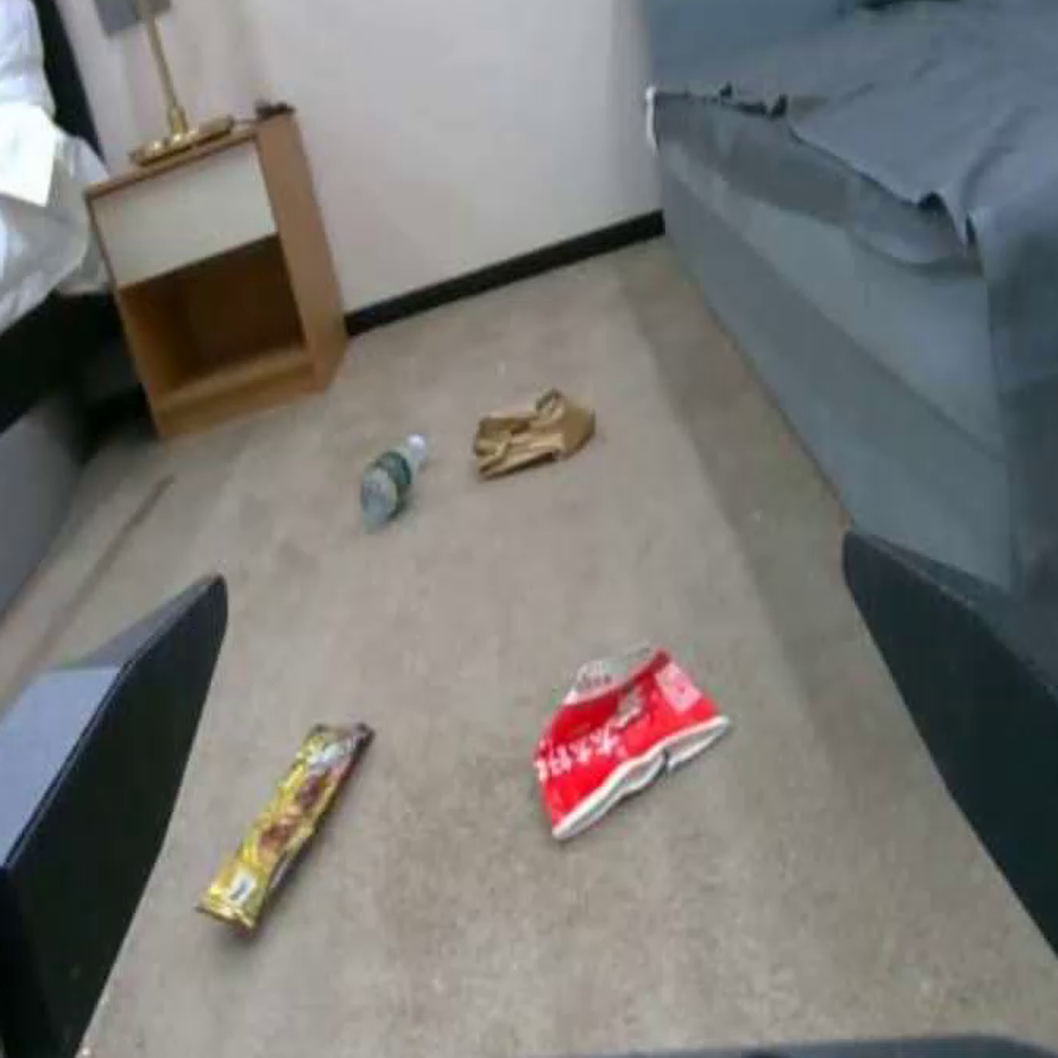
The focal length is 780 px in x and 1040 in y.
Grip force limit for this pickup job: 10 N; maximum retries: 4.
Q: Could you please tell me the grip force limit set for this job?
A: 10 N
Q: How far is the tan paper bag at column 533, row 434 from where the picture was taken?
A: 1.130 m
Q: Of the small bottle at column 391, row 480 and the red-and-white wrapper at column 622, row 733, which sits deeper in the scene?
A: the small bottle
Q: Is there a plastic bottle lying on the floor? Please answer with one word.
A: Yes
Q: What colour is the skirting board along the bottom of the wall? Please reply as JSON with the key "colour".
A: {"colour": "black"}
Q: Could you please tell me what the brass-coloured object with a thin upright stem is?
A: A table lamp
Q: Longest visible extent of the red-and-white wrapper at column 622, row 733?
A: 0.155 m
